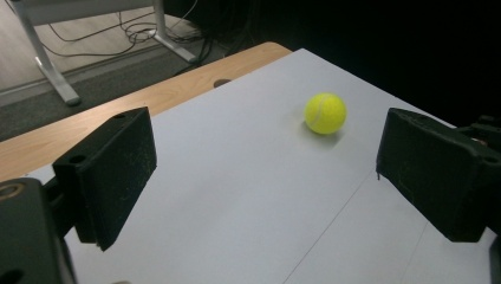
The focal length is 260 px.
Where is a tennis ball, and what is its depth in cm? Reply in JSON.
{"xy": [326, 108], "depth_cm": 39.0}
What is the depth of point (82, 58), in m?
1.67
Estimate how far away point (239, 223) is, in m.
0.30
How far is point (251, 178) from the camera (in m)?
0.35
